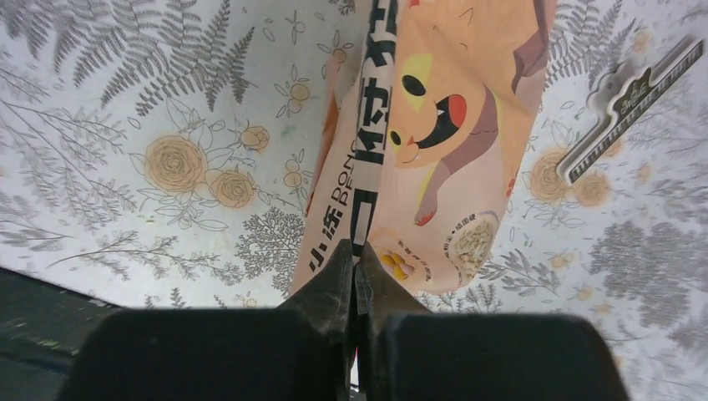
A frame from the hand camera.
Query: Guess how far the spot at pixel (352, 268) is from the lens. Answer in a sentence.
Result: I'd say 11.0 centimetres.
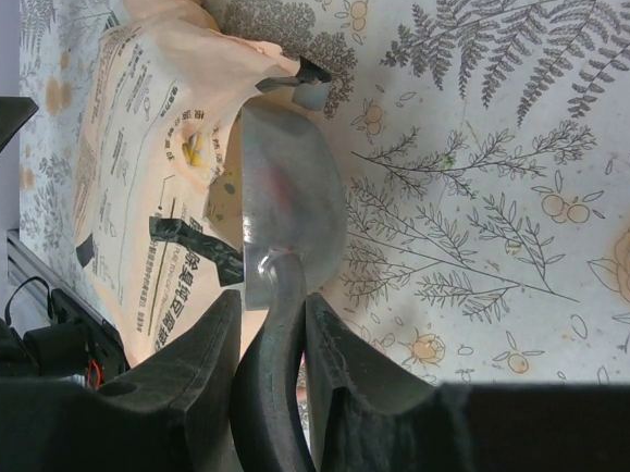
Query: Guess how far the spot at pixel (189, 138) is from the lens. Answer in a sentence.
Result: I'd say 23.6 centimetres.
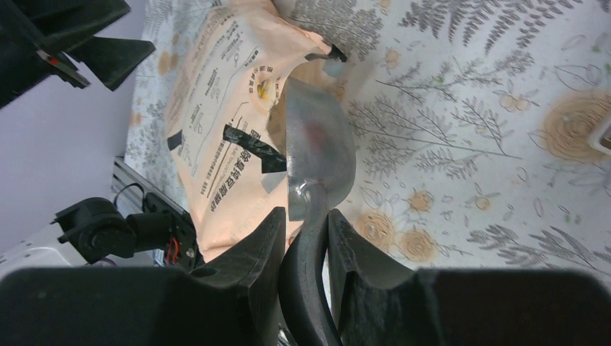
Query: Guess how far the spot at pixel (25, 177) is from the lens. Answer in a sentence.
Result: I'd say 61.2 centimetres.
